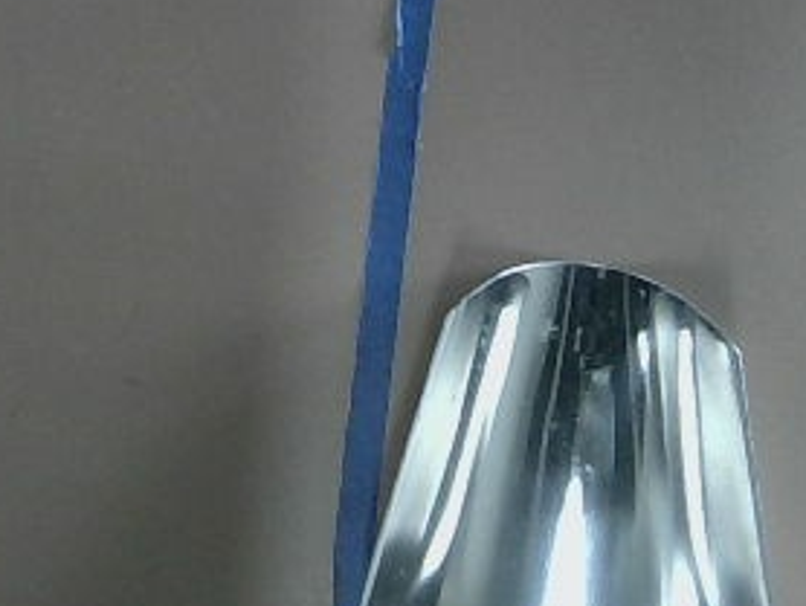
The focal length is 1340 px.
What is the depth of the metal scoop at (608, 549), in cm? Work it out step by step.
True span ~ 9.2 cm
Edge pixels: (378, 549), (758, 549)
Span in pixels = 758 - 378 = 380 px
Distance from the camera = focal length * true span / span in pixels = 1340 * 9.2 / 380 = 32.4 cm
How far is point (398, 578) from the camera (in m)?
0.332
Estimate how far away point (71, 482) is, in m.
0.352
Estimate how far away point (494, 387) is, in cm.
33.1
